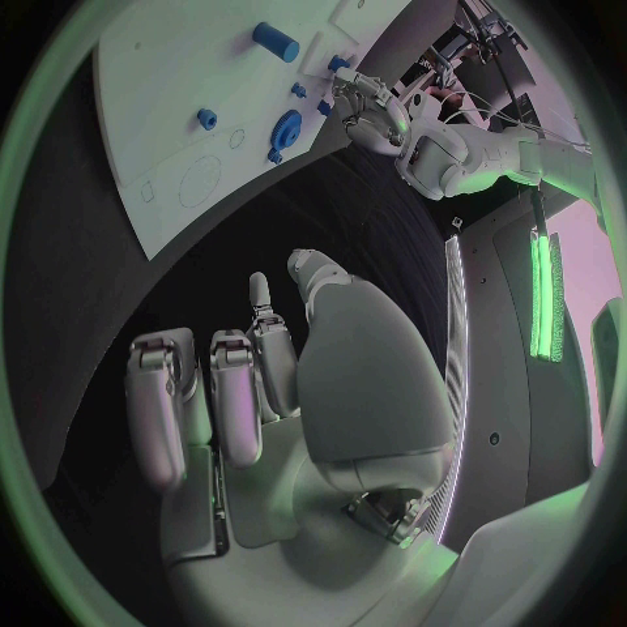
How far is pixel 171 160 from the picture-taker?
112 millimetres

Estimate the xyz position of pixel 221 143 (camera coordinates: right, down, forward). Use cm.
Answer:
(-10.3, -15.9, 15.3)

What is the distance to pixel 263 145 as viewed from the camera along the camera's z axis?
222mm

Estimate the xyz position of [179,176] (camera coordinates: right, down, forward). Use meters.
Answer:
(-0.139, -0.117, 0.136)

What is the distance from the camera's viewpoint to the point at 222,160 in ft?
0.581

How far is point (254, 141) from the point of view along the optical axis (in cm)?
19.9

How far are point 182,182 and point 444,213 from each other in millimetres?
3542

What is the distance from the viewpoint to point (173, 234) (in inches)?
7.42

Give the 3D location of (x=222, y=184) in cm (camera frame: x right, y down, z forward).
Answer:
(-12.8, -15.2, 21.5)

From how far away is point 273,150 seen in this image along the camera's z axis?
247 millimetres

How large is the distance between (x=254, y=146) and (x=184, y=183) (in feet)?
0.377

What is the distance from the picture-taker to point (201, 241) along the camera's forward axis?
28.5 cm

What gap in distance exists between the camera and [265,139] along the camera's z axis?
0.215 m

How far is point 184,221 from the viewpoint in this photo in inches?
7.71
